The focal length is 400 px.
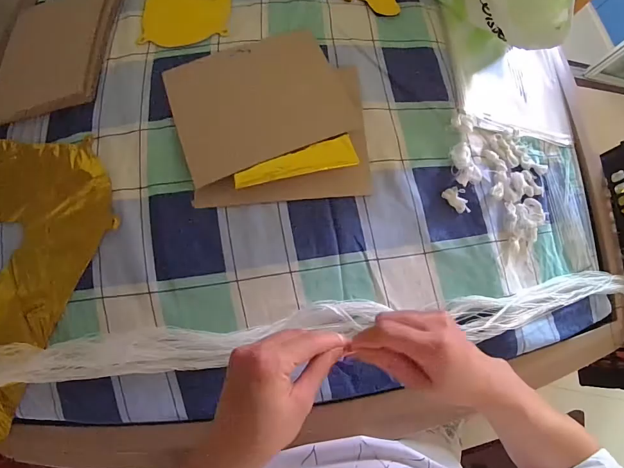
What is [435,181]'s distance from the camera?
439mm

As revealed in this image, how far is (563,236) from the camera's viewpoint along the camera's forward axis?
0.46 m

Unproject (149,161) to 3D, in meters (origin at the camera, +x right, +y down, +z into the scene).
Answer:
(-0.178, -0.077, 0.398)

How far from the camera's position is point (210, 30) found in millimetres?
441

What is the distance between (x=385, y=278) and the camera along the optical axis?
40.8 centimetres

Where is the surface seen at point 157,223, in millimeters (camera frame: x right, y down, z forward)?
(-162, -11, 388)

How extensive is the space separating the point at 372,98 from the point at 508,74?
0.23 m

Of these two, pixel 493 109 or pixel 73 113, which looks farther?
pixel 493 109

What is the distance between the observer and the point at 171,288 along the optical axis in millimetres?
379

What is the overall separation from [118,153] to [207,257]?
0.15 metres

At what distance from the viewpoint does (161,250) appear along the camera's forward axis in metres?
0.38

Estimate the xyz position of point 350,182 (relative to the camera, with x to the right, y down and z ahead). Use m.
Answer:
(0.041, -0.055, 0.423)

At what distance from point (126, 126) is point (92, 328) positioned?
0.22 metres

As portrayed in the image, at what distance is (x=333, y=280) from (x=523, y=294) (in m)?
0.23

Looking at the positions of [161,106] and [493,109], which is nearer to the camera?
[161,106]

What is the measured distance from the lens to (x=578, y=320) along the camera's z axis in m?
0.42

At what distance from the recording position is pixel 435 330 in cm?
26.3

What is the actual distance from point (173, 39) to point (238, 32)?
0.274ft

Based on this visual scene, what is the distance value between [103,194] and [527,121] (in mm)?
542

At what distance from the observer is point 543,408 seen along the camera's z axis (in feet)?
0.95
